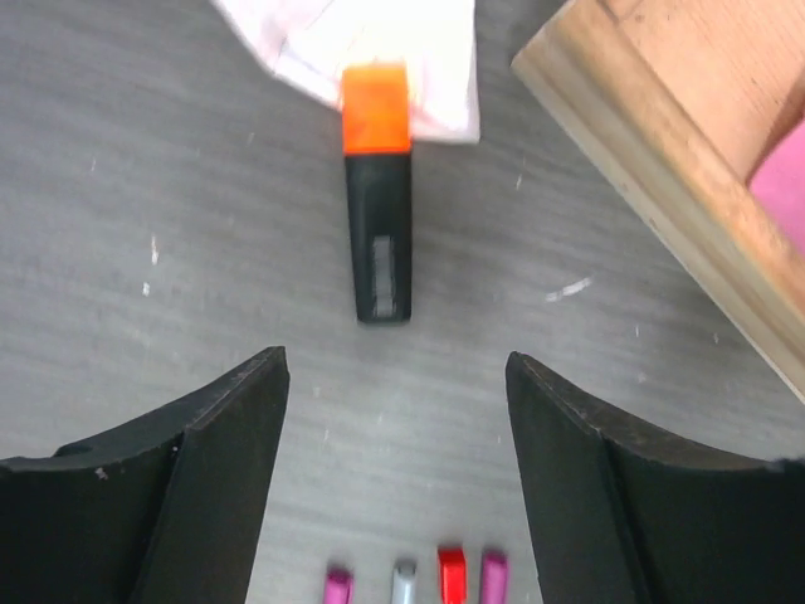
width of the orange cap? Measure in m.
=> 0.027 m
how far away is the orange cap at column 374, row 108 from the stubby black marker at column 380, row 246
a: 0.027 m b: 0.014 m c: 0.055 m d: 0.007 m
=> c
